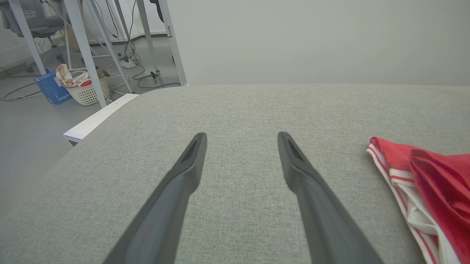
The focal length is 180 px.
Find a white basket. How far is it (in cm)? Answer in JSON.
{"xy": [83, 94], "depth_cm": 116.4}
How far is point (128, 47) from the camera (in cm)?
202.1
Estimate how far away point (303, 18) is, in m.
0.512
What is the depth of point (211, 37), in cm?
59.6
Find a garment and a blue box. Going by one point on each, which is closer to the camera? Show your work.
Garment: pixel (416, 184), depth ≈ 15.6 cm
Blue box: pixel (56, 92), depth ≈ 123.5 cm
Comparison: 15.6 < 123.5
Answer: garment
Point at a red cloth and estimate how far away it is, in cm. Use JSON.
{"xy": [431, 175], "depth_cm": 15.3}
